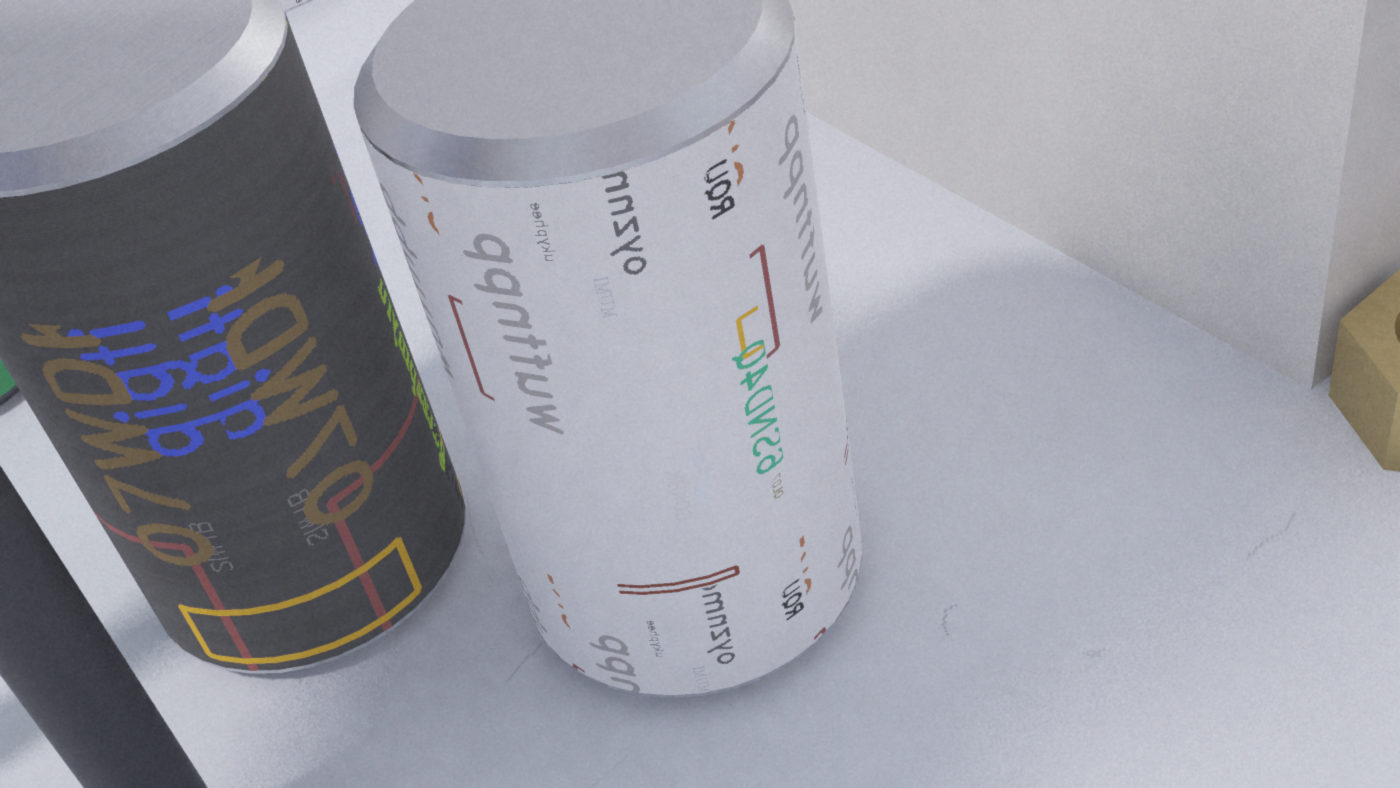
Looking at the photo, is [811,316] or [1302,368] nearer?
[811,316]

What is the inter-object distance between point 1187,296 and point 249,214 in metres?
0.198

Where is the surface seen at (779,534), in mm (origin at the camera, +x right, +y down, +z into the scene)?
(13, 24, 265)

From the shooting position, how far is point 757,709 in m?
0.284

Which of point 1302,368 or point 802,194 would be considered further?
point 1302,368

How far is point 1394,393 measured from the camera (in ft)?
0.953

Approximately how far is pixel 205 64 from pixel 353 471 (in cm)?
7.9

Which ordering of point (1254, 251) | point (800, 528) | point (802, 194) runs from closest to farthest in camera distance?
point (802, 194) < point (800, 528) < point (1254, 251)

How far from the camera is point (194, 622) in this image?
297mm

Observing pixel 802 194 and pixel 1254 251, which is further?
pixel 1254 251

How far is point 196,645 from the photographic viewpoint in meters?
0.303

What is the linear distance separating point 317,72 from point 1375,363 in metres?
0.323

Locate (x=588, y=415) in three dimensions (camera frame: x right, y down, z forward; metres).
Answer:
(-0.017, 0.003, 0.237)

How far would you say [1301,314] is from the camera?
0.313 m

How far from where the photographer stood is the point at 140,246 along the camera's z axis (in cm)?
23.7

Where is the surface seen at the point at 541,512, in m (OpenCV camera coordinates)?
(-0.026, 0.019, 0.259)

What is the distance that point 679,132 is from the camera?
20.9cm

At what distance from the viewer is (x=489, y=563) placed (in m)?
0.321

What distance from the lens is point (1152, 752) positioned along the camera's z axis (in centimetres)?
26.5

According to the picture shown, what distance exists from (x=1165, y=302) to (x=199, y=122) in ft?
0.688

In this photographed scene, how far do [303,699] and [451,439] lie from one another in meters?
0.072

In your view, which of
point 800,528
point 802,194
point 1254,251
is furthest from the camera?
point 1254,251

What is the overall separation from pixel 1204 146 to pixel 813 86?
5.16 inches
